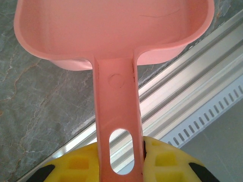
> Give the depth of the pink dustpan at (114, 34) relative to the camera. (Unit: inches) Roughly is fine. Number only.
5
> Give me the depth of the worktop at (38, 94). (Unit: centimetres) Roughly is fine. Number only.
20
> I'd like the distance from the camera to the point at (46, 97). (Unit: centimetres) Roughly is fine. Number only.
20
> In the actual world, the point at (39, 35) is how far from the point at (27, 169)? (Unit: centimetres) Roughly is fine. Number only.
20
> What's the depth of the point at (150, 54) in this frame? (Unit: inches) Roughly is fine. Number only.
3
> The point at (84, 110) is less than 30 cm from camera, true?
yes
